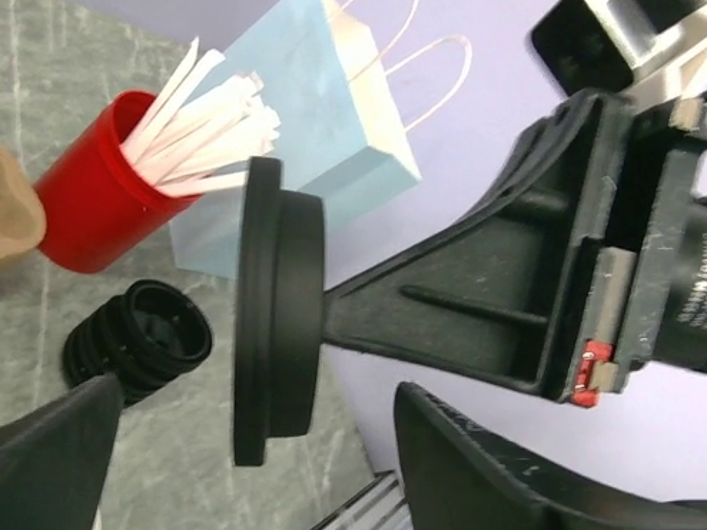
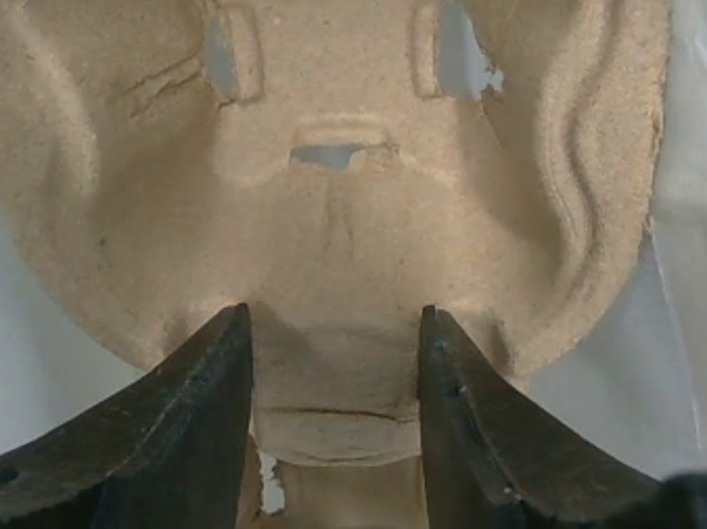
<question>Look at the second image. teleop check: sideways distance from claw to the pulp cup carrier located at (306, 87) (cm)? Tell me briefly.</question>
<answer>That's 0.6 cm to the left.</answer>
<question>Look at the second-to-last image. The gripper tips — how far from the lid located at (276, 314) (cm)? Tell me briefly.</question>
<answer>2.1 cm, roughly.</answer>
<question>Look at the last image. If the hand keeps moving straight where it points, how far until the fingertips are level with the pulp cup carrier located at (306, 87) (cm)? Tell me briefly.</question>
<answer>4.0 cm along the approach axis.</answer>
